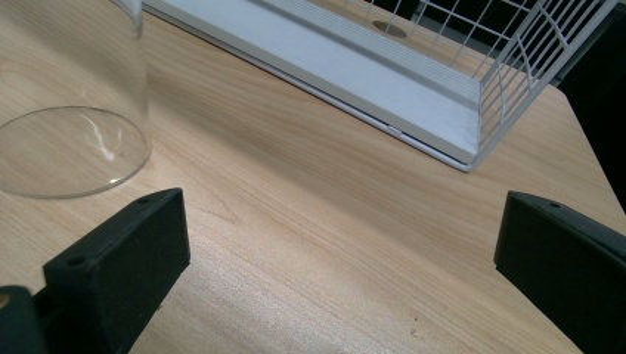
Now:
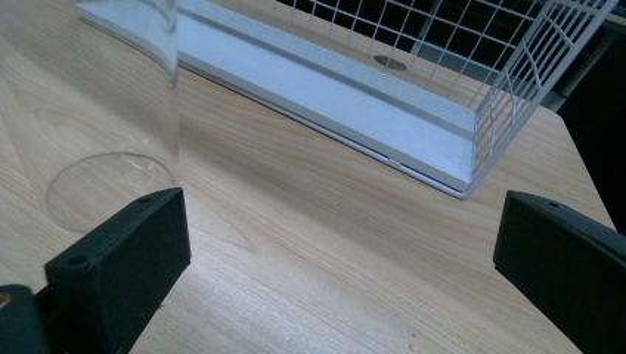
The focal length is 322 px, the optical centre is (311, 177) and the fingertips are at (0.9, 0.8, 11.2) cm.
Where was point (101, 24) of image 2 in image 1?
out of view
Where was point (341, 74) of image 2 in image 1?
[339, 34]
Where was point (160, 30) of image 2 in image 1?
out of view
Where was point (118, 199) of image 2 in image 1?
[77, 160]
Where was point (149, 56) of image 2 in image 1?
out of view
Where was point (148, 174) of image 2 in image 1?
[114, 133]
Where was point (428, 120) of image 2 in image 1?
[432, 87]
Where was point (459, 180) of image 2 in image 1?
[464, 152]
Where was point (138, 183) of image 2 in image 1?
[102, 142]
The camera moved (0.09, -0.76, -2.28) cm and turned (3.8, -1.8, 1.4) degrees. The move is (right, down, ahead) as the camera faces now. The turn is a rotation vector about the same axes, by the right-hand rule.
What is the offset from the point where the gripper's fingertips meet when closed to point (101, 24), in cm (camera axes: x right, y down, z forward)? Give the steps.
Match in image 1: out of view, so can't triangulate
Depth ≈ 9.9 cm
Right of the camera = (x - centre x) * depth / focal length = (101 - 311) * 9.9 / 322 = -6.5 cm
Down from the camera = (y - centre y) * depth / focal length = (24 - 177) * 9.9 / 322 = -4.7 cm
From the fingertips = (right, down, depth) - fingertips = (-6.5, -4.7, 9.9) - (0.9, 0.8, 11.2) = (-7.4, -5.5, -1.3) cm
Between the fingers? no
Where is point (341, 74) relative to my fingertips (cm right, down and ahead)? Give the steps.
Match in image 1: (339, 34)
Lens distortion: small
Without the rotation = (339, 34) rotated by (-3.8, 1.8, -1.4) degrees = (345, 58)
Disparity in y = 58 - 74 = -16 px
Pixels from centre = 58 - 177 = -119 px
Depth = (focal length * move down - pixels from centre * move ahead) / disparity = (322 * (-0.76) - (-119) * (-2.28)) / (-16) = (-244.72 - 271.32) / (-16) = -516.04 / (-16) = 32.3 cm
Right of the camera = (x - centre x) * depth / focal length = (341 - 311) * 32.3 / 322 = 3.0 cm
Down from the camera = (y - centre y) * depth / focal length = (74 - 177) * 32.3 / 322 = -10.3 cm
From the fingertips = (right, down, depth) - fingertips = (3.0, -10.3, 32.3) - (0.9, 0.8, 11.2) = (2.1, -11.1, 21.1) cm
Between the fingers? no
